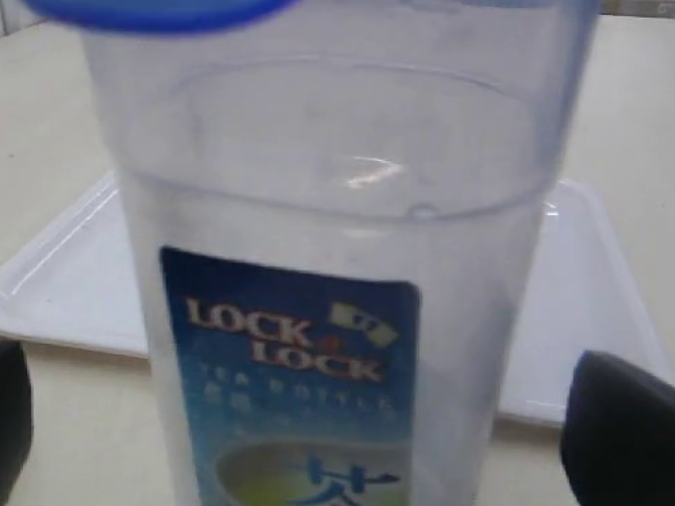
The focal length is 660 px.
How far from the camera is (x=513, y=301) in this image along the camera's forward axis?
0.284 m

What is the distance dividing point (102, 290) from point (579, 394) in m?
0.217

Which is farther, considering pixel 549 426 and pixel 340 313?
pixel 549 426

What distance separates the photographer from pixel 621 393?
0.345 ft

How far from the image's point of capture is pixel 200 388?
4.32 inches

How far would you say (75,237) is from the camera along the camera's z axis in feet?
1.038

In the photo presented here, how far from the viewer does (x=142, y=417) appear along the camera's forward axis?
223mm

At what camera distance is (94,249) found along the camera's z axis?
30.9 cm

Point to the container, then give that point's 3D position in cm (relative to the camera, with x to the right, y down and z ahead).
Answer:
[338, 357], at (0.0, 1.5, 9.7)

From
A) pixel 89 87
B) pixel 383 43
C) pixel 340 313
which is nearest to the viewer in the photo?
pixel 340 313

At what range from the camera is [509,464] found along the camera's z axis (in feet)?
0.691

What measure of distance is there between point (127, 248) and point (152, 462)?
13.0cm

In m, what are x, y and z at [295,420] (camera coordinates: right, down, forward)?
(-0.007, 0.027, 0.107)

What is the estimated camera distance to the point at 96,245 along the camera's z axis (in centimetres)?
31.3

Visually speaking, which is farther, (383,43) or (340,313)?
(383,43)

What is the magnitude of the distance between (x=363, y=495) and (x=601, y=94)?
0.487m

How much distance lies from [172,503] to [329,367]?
12.0 centimetres

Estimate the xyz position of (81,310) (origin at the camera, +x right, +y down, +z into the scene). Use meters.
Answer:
(-0.105, 0.024, 0.270)
